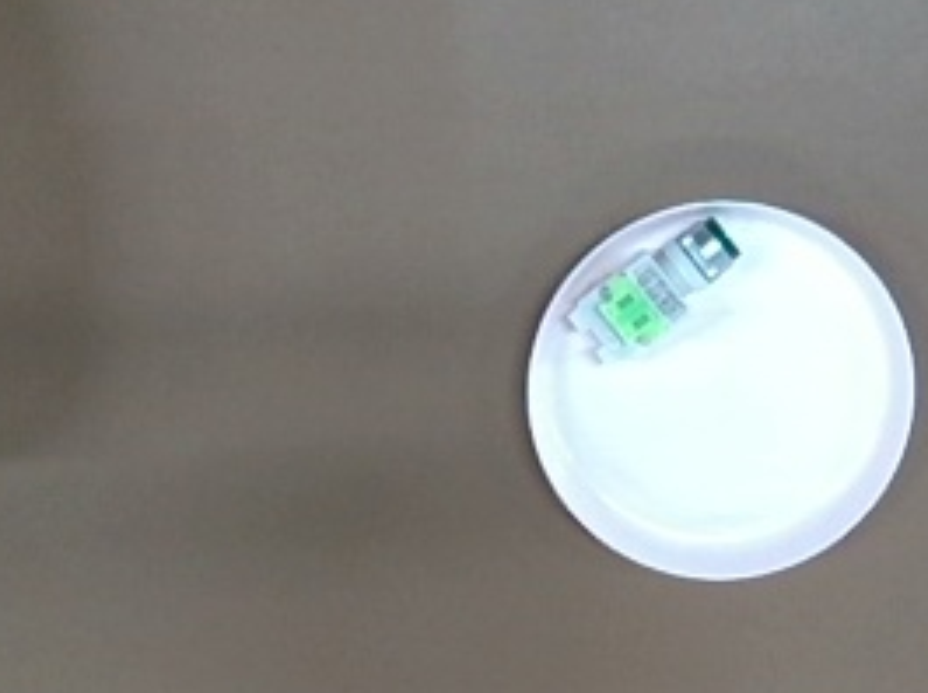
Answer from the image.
1. If this photo were printed as a transparency, would the switch appear on the left or right when viewed face-down?
left
2. After a vertical flip (top swapped with bottom), which half of the image would the switch be in, left or right?
right
3. If the camera swivels sideways, in which direction, right or left, does the white plate at pixel (765, 442) get centred before it is lost?
right
